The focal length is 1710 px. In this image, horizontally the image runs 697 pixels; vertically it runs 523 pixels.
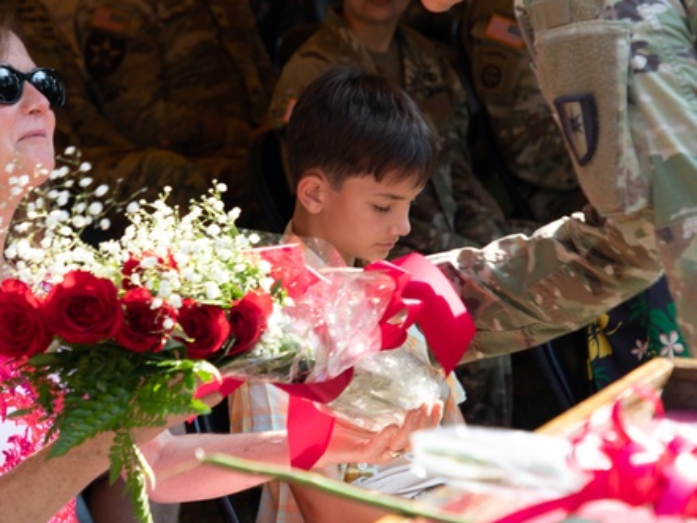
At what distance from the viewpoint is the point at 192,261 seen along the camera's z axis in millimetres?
2260

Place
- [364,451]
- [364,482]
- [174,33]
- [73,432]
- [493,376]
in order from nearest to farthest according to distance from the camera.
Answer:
[73,432], [364,451], [364,482], [493,376], [174,33]

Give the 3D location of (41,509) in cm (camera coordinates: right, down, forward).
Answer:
(-42, 34, 232)

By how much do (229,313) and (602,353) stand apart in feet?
6.53

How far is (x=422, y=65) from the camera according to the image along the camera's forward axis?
19.6ft

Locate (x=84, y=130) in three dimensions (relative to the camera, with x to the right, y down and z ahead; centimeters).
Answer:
(-91, -46, 586)

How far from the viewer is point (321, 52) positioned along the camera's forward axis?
5.65m

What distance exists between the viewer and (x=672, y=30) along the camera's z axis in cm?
220

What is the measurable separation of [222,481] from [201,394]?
1.62 ft

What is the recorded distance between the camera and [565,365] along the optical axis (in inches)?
182

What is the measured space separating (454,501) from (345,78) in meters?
2.13

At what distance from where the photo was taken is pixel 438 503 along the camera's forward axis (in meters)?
1.60

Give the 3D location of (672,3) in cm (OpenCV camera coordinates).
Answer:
(41, -33, 222)

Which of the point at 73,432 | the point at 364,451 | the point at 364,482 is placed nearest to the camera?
the point at 73,432

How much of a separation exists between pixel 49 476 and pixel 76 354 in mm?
209

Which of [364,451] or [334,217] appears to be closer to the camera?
[364,451]

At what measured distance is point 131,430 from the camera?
2.23 meters

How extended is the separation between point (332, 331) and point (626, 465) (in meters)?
0.81

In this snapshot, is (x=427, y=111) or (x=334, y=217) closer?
(x=334, y=217)

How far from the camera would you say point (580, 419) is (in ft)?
5.99

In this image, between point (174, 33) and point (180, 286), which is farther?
point (174, 33)

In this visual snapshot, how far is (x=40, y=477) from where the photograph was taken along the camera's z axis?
230cm

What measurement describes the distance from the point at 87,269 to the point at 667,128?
30.6 inches
